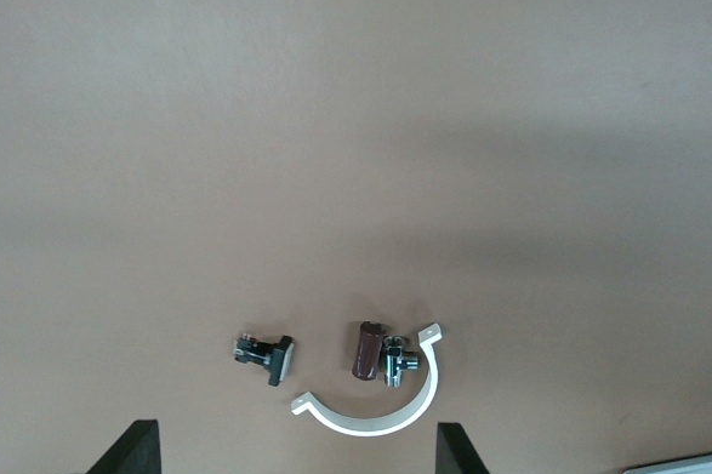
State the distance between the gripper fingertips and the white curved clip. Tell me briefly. I estimate 43 cm.
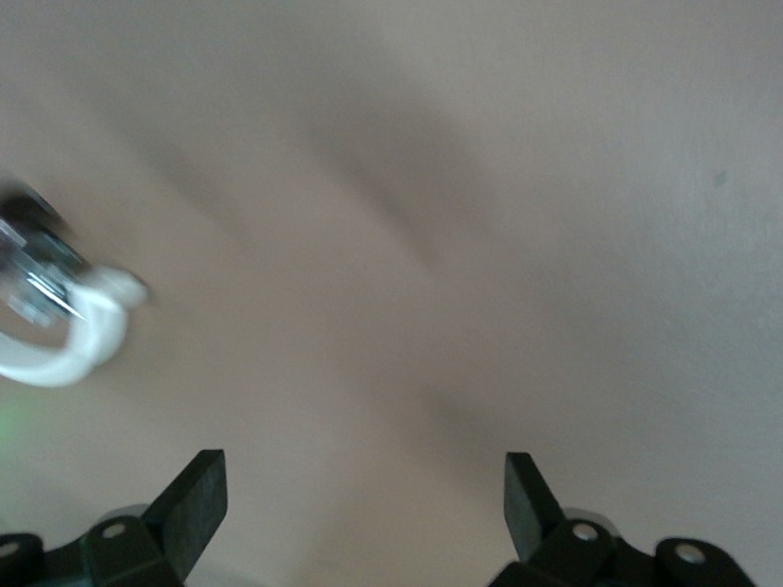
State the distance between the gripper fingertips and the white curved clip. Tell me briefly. I estimate 20 cm.
